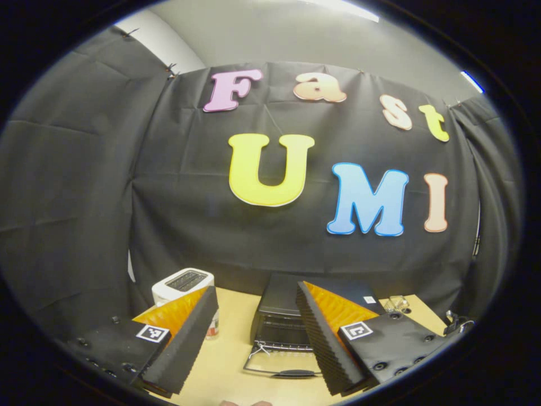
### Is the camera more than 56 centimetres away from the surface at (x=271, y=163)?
No.

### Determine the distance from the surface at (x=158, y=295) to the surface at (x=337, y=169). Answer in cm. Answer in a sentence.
The surface at (x=158, y=295) and the surface at (x=337, y=169) sit about 49.7 centimetres from each other.

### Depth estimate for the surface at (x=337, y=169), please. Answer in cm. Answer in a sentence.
Looking through the camera, the surface at (x=337, y=169) is about 42.0 centimetres away.

